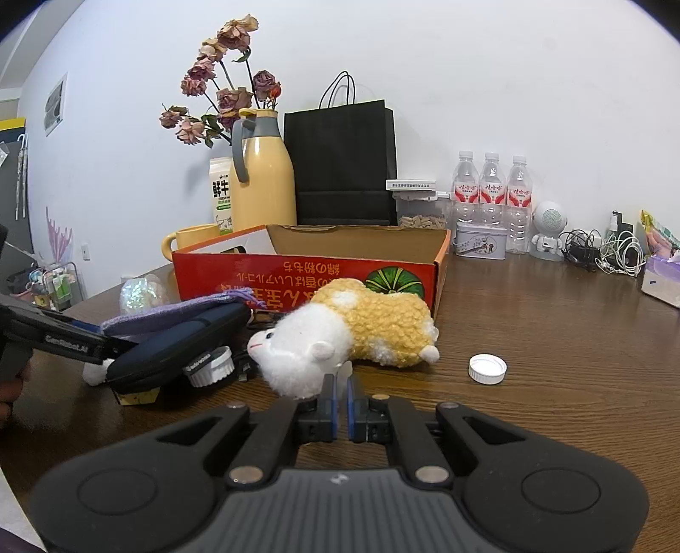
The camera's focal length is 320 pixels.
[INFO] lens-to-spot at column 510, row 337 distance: 28 centimeters
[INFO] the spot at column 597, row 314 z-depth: 32 centimeters
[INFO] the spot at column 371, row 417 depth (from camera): 9 centimeters
